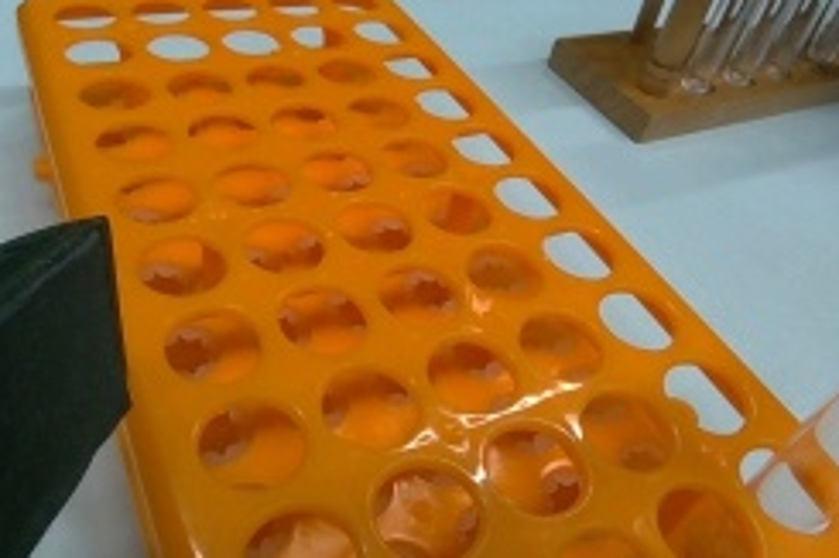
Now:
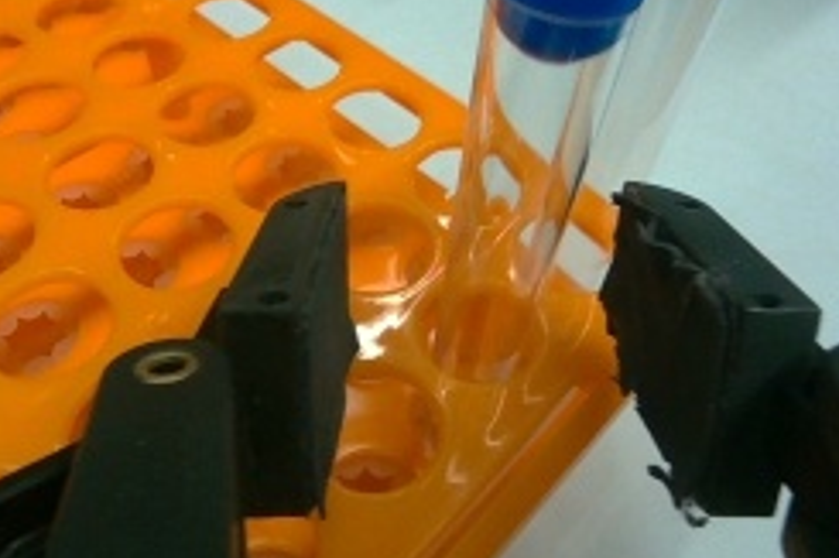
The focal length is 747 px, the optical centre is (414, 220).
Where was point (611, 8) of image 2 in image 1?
moved
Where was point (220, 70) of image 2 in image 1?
[516, 239]
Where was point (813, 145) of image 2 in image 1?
out of view
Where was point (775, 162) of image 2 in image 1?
out of view
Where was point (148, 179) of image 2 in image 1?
[453, 312]
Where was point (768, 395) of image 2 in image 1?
moved
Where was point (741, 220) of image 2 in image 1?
out of view
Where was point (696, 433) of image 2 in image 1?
on the gripper
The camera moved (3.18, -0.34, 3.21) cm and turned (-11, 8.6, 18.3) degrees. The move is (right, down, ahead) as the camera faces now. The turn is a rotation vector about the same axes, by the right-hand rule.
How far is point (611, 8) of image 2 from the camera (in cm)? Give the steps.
Same point in image 1: it moved, so can't triangulate
Estimated depth ≈ 6.5 cm
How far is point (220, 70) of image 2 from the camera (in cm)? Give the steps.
Same point in image 1: (516, 239)
Lens distortion: small
Without the rotation = (516, 239) rotated by (11, -8.6, -18.3) degrees = (383, 81)
Disparity in x = 383 - 220 = 163 px
Pixels from centre = 383 - 414 = -31 px
Depth = (focal length * move right - pixels from centre * move ahead) / disparity = (747 * 3.18 - (-31) * 3.21) / 163 = (2375.46 - (-99.51)) / 163 = 2474.97 / 163 = 15.2 cm
